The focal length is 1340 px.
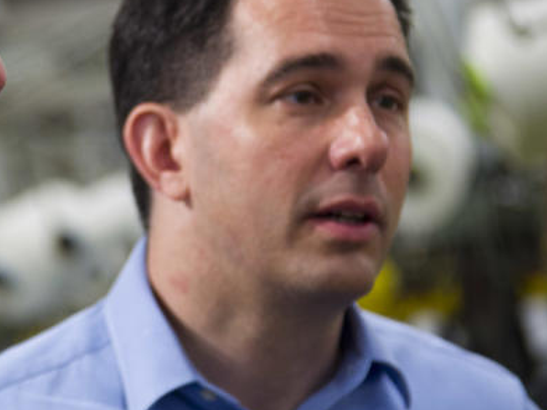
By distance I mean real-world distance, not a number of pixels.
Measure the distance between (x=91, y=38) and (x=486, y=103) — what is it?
1834 millimetres

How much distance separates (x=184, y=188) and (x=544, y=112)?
2.23 feet

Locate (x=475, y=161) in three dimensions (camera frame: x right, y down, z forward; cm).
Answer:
(39, -9, 264)

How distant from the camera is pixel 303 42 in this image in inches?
57.9

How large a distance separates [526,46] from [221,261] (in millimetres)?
663

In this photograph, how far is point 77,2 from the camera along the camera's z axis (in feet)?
36.4

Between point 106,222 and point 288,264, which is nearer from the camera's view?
point 288,264

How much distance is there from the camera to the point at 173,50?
1.59m

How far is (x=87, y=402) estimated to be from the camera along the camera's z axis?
144cm

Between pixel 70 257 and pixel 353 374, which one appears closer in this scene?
pixel 353 374

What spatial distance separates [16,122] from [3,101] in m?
0.63

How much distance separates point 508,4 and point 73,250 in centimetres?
194

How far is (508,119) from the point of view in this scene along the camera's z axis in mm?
2042

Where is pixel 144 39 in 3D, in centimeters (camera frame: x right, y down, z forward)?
(-16, -20, 164)

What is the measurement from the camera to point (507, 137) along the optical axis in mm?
2168

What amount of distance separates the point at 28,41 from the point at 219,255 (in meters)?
2.57

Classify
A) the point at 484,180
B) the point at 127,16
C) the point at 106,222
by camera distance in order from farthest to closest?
1. the point at 106,222
2. the point at 484,180
3. the point at 127,16

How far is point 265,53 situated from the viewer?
4.89ft

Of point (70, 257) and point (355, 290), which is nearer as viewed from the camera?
point (355, 290)

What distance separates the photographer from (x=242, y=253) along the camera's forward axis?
4.82ft

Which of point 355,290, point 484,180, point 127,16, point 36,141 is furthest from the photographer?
point 36,141

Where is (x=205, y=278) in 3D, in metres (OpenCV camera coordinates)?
(-0.08, 0.08, 1.50)

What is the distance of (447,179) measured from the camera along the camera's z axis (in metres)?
2.58
